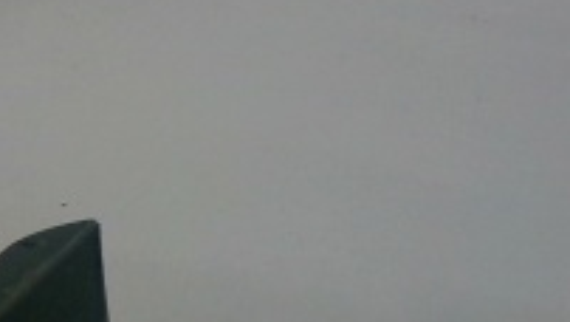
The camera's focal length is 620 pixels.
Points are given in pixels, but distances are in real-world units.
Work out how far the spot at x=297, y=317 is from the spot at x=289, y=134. 7.5 cm
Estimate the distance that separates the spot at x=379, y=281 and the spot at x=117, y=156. 10.6 cm
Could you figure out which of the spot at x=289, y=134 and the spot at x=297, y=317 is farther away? The spot at x=289, y=134
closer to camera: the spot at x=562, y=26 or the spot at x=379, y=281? The spot at x=379, y=281
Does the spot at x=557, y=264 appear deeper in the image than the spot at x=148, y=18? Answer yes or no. No
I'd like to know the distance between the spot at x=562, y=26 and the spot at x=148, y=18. 17.9 cm
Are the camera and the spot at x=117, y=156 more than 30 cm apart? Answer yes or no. No
